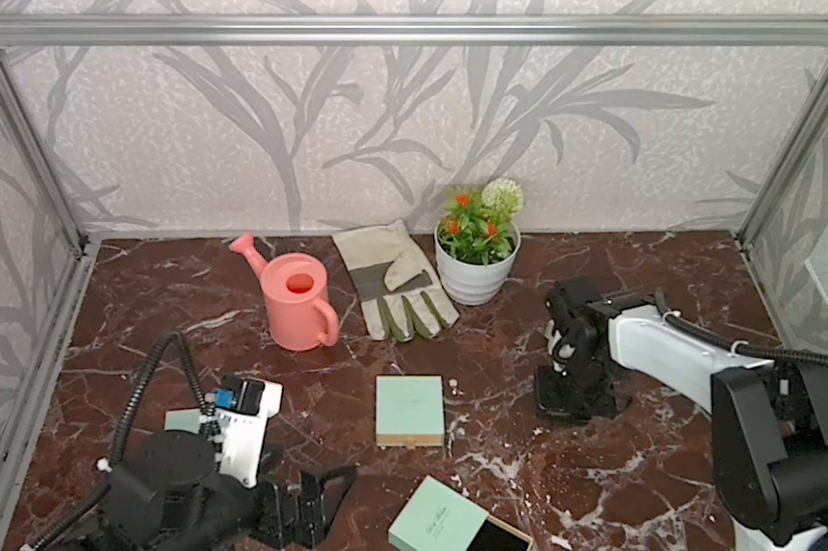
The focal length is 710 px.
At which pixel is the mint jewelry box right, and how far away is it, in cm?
(409, 412), 97.6 cm
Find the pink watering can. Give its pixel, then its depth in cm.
(300, 316), 102.3 cm
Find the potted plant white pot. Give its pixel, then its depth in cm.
(478, 237), 102.3 cm
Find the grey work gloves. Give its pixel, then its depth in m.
(401, 300), 1.132 m
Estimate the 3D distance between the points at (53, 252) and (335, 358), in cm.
54.7
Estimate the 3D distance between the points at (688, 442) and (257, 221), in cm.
78.0
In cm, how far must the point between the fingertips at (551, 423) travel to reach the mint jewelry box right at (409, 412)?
20.0
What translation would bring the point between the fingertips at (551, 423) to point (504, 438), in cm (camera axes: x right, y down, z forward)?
-6.6, 2.0, -0.6
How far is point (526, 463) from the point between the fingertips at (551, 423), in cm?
7.0
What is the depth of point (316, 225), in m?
1.26
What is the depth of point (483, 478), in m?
0.95
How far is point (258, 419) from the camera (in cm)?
61.4
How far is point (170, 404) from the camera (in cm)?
102.3
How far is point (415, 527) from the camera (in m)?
0.87
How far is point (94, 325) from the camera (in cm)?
111.9
